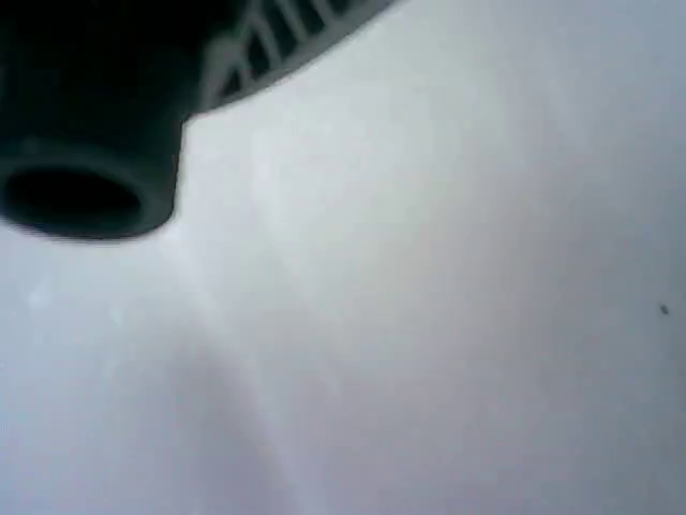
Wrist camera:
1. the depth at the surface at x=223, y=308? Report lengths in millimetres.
around 204 millimetres
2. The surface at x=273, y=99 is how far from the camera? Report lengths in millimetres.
around 177 millimetres
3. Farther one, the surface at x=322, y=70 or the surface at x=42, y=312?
the surface at x=42, y=312
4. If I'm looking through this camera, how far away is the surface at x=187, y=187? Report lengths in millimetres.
around 190 millimetres
